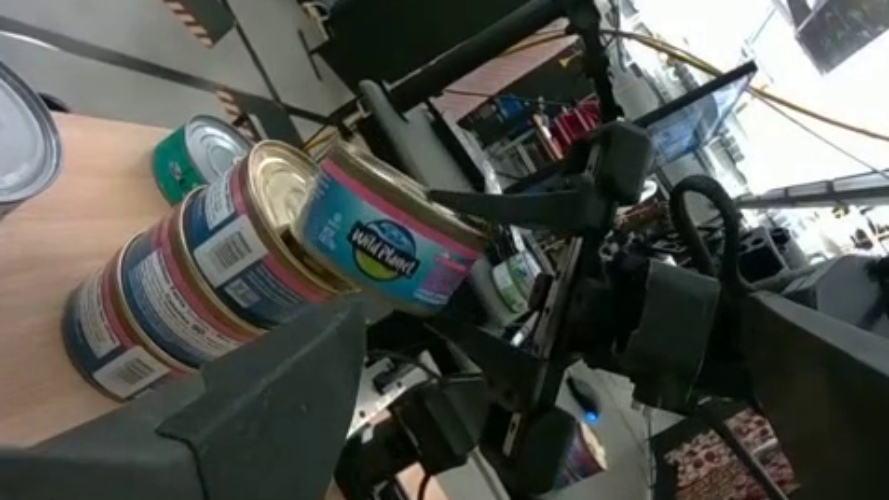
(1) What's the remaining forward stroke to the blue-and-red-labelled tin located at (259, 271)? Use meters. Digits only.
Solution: 0.143
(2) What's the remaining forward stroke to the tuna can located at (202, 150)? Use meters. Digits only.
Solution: 0.307
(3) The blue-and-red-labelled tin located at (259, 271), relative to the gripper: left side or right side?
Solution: left
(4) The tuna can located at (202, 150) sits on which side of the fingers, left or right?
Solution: left
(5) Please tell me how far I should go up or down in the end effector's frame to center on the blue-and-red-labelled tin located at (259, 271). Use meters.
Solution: down: 0.059
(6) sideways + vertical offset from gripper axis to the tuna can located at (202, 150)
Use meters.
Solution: left: 0.218, down: 0.045
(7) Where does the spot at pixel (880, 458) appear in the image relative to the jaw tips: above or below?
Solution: below
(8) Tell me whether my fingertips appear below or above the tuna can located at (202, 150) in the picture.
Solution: below
